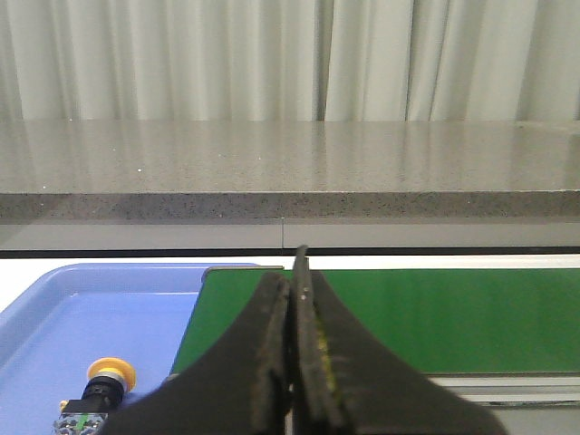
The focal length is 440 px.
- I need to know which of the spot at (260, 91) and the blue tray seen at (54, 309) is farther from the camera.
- The spot at (260, 91) is more distant.
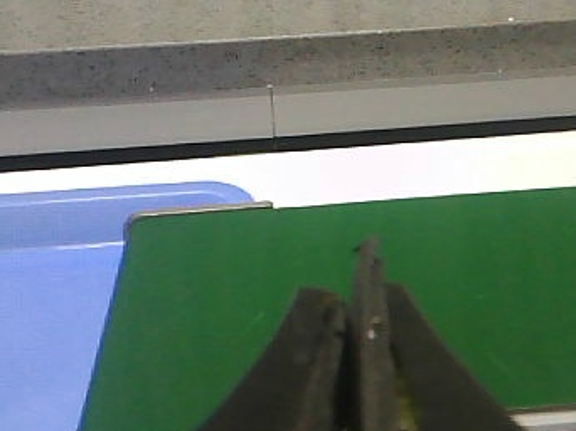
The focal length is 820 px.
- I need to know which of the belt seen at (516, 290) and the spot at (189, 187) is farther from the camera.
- The spot at (189, 187) is more distant.
